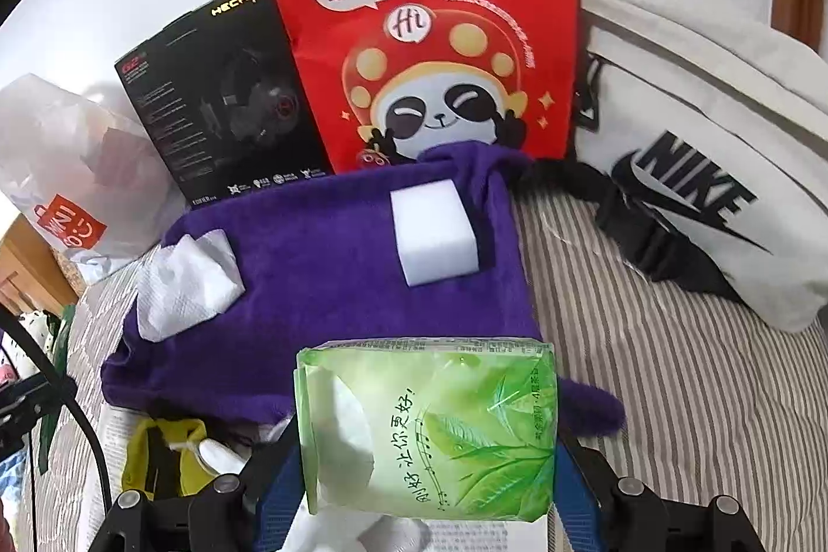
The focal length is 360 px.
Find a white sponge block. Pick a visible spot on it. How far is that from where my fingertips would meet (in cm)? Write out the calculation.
Where the fingertips would meet: at (432, 418), depth ~ 12.9 cm
White sponge block: at (431, 234), depth ~ 23.0 cm
Ahead = object depth - fingertip depth = 23.0 - 12.9 = 10.1 cm
Right of the fingertips ~ 0.0 cm
Down from the fingertips ~ -9.2 cm
Straight-line distance = sqrt(ahead**2 + right**2 + down**2) = sqrt(10.1**2 + 0.0**2 + (-9.2)**2) = 13.7 cm
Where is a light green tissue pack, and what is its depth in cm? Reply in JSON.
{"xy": [433, 431], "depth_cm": 9.2}
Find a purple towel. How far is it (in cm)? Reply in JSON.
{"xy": [328, 283], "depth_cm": 26.4}
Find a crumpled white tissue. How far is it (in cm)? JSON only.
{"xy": [187, 283], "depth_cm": 26.1}
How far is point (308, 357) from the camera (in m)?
0.099
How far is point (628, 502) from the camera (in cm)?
6.7
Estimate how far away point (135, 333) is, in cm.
23.7
